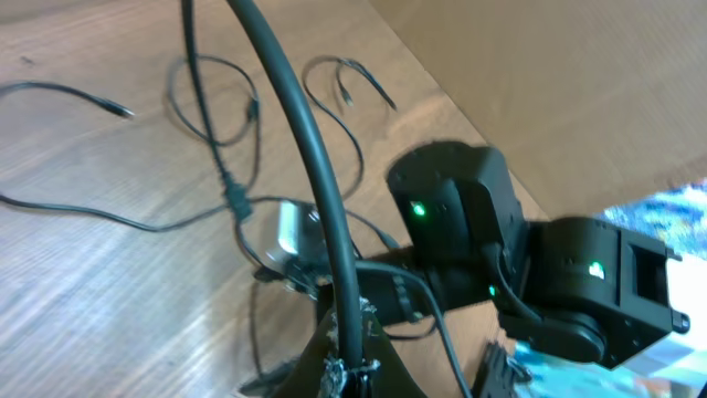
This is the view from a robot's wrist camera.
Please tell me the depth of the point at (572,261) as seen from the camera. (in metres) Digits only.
0.212
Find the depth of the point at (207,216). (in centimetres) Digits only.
43.0
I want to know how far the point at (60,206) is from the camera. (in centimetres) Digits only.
35.3
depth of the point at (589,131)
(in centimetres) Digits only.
70.6
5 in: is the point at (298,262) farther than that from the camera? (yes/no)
yes
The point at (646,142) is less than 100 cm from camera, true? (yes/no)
yes
